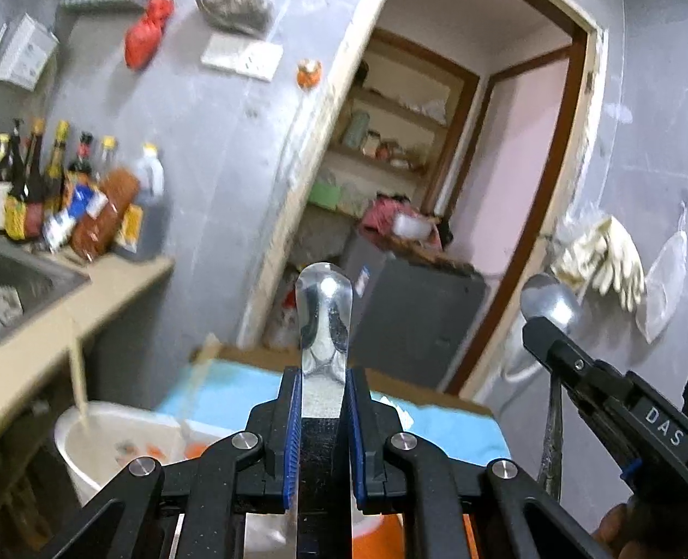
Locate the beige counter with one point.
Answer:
(19, 376)

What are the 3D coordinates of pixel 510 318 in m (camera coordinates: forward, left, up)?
(0.914, -0.503, -0.113)

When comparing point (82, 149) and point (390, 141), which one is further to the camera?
point (390, 141)

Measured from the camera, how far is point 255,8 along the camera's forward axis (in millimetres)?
510

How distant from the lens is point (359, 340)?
4.081 feet

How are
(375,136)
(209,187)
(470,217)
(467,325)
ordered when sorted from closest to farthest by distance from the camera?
(209,187), (467,325), (470,217), (375,136)

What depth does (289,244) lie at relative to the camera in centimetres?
78.4

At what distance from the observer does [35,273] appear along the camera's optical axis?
42.3 cm

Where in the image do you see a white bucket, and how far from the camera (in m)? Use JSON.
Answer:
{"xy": [101, 447], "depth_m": 0.143}

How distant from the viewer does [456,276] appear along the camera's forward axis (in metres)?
1.253

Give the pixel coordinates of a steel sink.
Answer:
(8, 264)

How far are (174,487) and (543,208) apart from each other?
107.8 centimetres

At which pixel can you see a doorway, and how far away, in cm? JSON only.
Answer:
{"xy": [477, 170], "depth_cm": 169.6}

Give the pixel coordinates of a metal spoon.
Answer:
(551,302)

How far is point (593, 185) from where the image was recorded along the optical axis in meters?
0.787

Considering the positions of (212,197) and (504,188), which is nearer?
(212,197)

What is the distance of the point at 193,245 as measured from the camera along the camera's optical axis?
71.9 cm

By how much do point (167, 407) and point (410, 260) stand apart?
100.7 centimetres

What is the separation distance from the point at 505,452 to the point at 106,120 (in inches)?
42.67

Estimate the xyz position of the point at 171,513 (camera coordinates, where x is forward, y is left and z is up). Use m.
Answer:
(0.059, 0.041, -0.058)

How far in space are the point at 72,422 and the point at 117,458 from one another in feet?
0.135

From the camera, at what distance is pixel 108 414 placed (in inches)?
5.96
